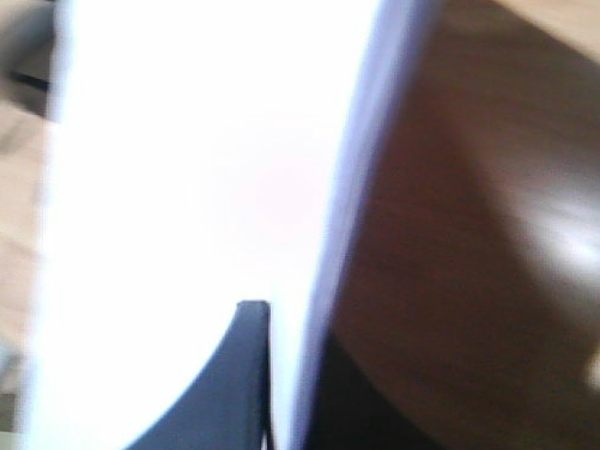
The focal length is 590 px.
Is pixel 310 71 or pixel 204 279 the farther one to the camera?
pixel 204 279

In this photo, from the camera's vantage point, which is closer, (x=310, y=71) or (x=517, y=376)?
(x=310, y=71)

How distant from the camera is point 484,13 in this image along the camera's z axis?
246 millimetres

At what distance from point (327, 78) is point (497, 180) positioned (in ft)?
0.404

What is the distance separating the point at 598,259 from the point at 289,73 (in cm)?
13.0

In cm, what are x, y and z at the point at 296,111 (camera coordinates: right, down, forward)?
(-0.1, -2.3, 11.9)

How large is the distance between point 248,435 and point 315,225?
54 millimetres

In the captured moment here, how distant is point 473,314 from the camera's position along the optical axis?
0.202 metres

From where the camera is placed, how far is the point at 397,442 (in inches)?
2.83

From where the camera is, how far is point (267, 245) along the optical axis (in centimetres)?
12.6

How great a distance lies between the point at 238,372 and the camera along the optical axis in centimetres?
8.8

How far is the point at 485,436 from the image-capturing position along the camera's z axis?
0.187 meters

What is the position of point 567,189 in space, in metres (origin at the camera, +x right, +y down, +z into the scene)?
(0.091, -0.012, 0.206)

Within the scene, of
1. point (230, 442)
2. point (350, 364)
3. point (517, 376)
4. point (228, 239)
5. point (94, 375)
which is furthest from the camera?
point (517, 376)

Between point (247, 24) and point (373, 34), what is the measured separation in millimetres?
28

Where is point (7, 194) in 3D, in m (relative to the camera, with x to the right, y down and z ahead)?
(-0.177, -0.019, 0.351)

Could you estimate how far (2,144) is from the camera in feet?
1.224

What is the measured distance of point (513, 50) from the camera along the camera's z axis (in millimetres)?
233

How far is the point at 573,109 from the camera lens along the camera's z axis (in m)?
0.214

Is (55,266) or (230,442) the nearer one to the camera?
(230,442)

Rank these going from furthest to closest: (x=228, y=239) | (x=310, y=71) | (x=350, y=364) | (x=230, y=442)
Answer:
(x=228, y=239)
(x=310, y=71)
(x=350, y=364)
(x=230, y=442)

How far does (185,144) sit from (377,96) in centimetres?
5.2
